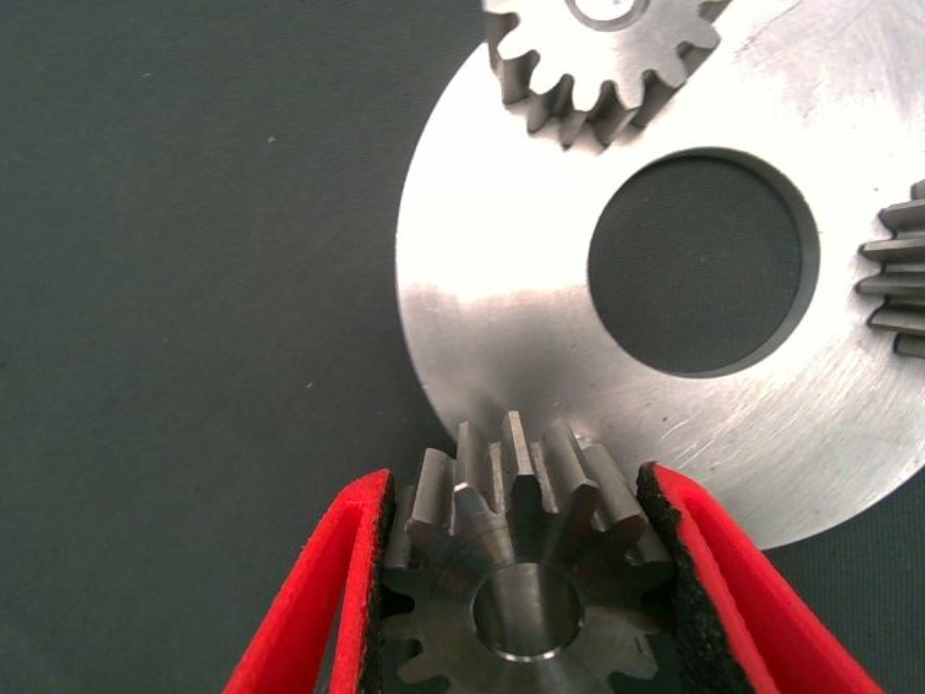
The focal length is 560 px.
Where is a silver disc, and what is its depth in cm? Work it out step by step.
Pixel: (492, 333)
Edge pixels: (396, 273), (872, 273)
Size in pixels = 872 - 396 = 476 px
Real size ≈ 10.5 cm
Depth = focal length · real size / size in pixels = 560 · 10.5 / 476 = 12.4 cm
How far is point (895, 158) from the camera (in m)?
0.117
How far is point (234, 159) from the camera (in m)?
0.131
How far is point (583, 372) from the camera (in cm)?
12.7
